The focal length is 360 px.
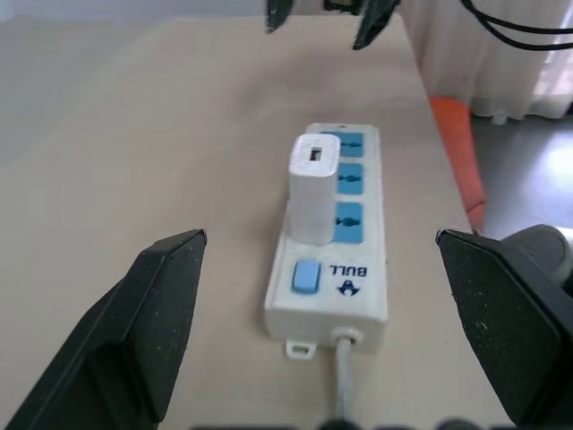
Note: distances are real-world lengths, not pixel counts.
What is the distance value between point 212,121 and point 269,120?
56mm

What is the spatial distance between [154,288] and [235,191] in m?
0.206

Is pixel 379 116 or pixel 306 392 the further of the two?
pixel 379 116

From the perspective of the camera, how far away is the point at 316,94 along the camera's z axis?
0.378 m

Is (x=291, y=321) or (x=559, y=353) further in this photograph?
(x=291, y=321)

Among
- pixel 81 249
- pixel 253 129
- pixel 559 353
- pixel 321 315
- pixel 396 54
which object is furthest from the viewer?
pixel 396 54

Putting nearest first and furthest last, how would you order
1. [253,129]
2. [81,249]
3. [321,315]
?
[321,315]
[81,249]
[253,129]

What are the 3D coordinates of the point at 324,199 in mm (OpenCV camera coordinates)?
(18, -8, 167)

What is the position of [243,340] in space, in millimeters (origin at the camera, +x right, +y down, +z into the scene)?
(-23, 66, 187)

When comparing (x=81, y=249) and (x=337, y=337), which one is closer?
(x=337, y=337)

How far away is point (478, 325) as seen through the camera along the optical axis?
0.081 metres

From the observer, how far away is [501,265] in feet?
0.238

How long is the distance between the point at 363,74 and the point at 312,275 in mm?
316

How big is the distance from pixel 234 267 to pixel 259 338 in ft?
0.164

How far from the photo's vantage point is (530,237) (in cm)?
34.4

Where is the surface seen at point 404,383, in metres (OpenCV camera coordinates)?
(0.056, 0.081, 0.169)

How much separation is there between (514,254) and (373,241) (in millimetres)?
112

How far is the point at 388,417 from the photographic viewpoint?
0.520 ft

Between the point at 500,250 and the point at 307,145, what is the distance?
0.370 feet

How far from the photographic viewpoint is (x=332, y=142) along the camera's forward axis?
175mm

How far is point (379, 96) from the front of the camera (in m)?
0.371

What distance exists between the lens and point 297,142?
176mm

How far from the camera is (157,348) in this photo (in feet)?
0.223
